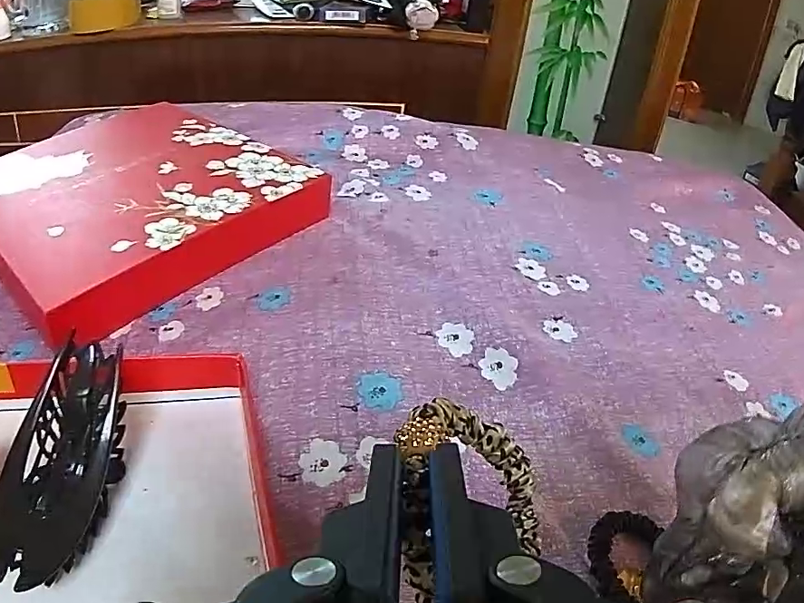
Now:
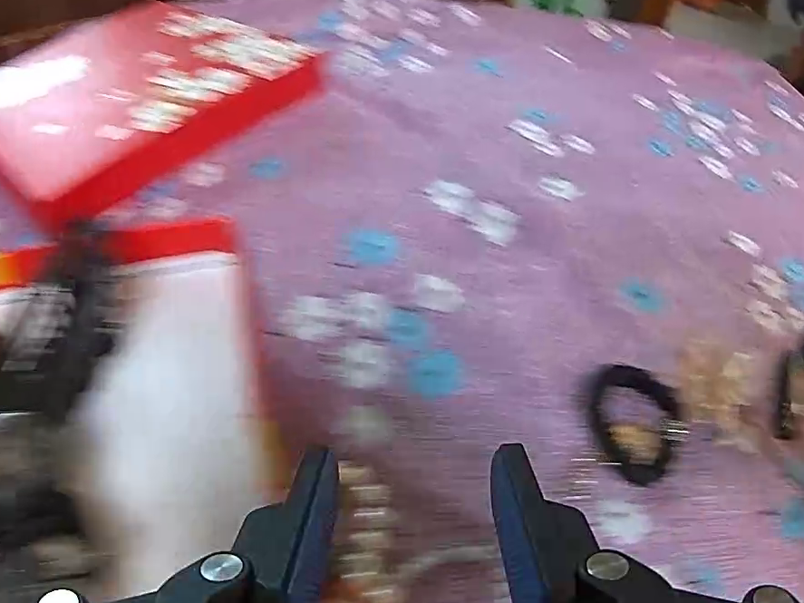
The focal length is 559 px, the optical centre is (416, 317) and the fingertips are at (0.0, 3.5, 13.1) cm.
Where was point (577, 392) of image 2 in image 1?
[578, 539]
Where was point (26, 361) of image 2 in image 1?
[25, 482]
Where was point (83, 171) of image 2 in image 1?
[88, 282]
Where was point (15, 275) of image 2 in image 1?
[15, 385]
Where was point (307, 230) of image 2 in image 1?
[315, 369]
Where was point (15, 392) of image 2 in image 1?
[15, 513]
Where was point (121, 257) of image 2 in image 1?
[130, 384]
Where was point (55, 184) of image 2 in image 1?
[59, 293]
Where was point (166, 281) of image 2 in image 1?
[175, 413]
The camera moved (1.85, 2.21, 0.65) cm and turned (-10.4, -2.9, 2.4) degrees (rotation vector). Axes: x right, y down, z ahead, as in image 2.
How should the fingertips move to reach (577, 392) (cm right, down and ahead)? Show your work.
In image 1: (578, 539)
Lens distortion: too large to triangulate
Depth ~ 24.0 cm
Right of the camera ~ 7.1 cm
Down from the camera ~ 3.3 cm
From the fingertips = (right, down, depth) - fingertips = (7.1, 3.3, 24.0) - (0.0, 3.5, 13.1) = (7.1, -0.2, 10.9) cm
Between the fingers? no
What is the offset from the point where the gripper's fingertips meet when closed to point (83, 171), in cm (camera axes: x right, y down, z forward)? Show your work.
In image 1: (88, 282)
Lens distortion: too large to triangulate
Depth ~ 26.5 cm
Right of the camera ~ -18.7 cm
Down from the camera ~ -8.2 cm
From the fingertips = (right, down, depth) - fingertips = (-18.7, -8.2, 26.5) - (0.0, 3.5, 13.1) = (-18.7, -11.7, 13.4) cm
Between the fingers? no
